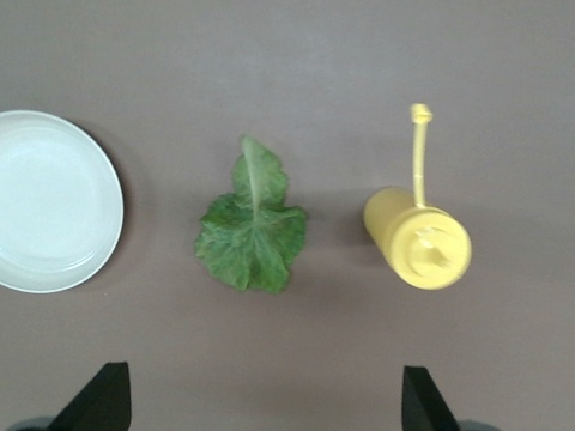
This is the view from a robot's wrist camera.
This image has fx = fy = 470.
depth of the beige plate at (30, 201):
521 mm
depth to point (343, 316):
541 mm
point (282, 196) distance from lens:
512 mm
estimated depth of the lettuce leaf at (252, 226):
505 mm
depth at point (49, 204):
521 mm
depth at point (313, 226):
523 mm
